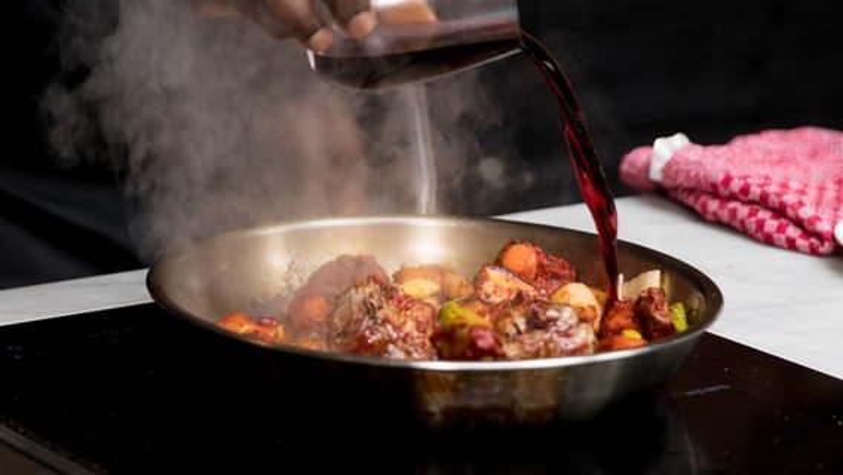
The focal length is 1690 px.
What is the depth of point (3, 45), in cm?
113.0
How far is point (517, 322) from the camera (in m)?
0.787
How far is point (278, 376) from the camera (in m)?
0.745
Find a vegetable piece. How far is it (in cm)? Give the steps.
Pixel: (500, 284)
Edge pixels: (475, 282), (542, 291)
Size in pixels = √((542 - 475)² + (291 - 282)²) = 68 px
True size ≈ 3.6 cm
Distance from the camera = focal length × true size / size in pixels = 1690 × 3.6 / 68 = 89.5 cm
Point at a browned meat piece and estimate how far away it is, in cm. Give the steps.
Pixel: (514, 331)
Edge pixels: (434, 334), (592, 328)
Size in pixels = √((592 - 434)² + (334 - 328)²) = 158 px
True size ≈ 7.4 cm
Distance from the camera = focal length × true size / size in pixels = 1690 × 7.4 / 158 = 79.2 cm
